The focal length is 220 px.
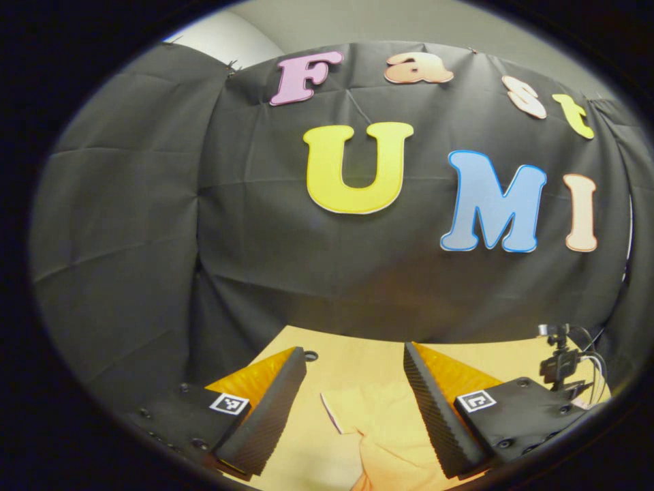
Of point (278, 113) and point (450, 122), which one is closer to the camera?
point (450, 122)

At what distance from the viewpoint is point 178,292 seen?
0.785 meters

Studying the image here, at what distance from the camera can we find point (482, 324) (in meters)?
0.581

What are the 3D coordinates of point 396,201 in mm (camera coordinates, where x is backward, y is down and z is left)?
(-619, -152, -208)

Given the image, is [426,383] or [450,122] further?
[450,122]

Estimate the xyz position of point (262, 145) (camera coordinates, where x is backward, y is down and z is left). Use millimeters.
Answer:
(-785, -463, 277)

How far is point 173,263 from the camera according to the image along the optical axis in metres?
0.770

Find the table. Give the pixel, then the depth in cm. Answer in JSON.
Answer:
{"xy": [353, 361], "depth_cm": 58.3}

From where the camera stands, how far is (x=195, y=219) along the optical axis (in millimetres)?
888

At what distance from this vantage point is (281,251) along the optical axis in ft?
2.484

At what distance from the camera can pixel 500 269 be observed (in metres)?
0.539

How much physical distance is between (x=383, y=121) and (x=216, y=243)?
85.4 centimetres

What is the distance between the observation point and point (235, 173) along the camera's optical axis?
0.828m

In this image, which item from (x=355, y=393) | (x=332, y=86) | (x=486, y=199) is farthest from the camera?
(x=332, y=86)

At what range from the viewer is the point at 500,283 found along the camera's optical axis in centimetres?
54.5

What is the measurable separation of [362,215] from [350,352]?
504 millimetres

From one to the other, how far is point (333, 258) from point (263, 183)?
420 millimetres

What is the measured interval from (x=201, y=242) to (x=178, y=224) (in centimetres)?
15.4
